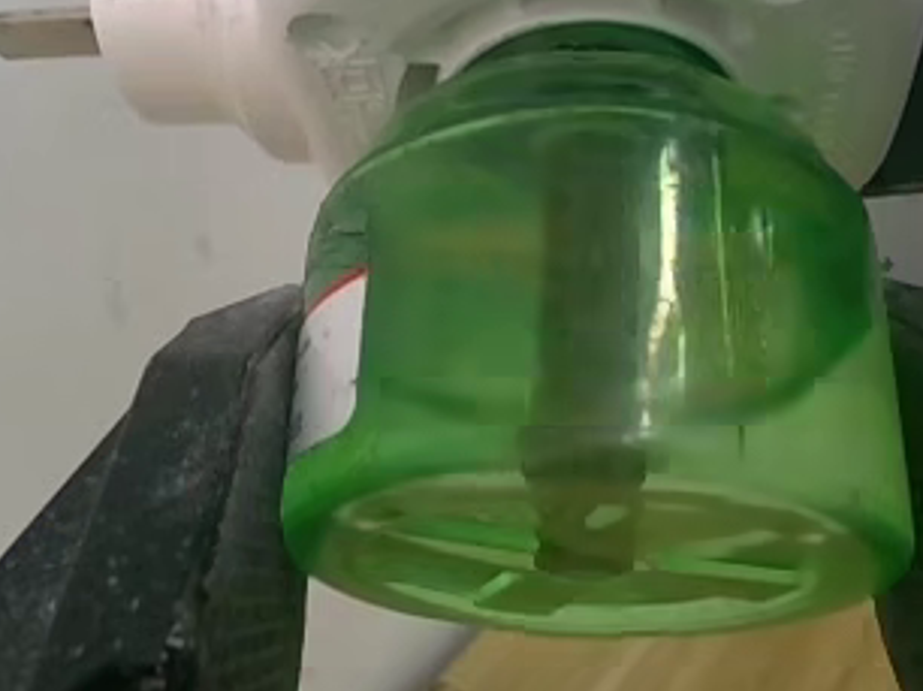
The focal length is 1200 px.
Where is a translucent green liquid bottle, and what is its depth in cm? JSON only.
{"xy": [601, 411], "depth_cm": 6.4}
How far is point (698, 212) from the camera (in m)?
0.070
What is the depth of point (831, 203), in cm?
7.5
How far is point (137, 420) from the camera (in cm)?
7.3
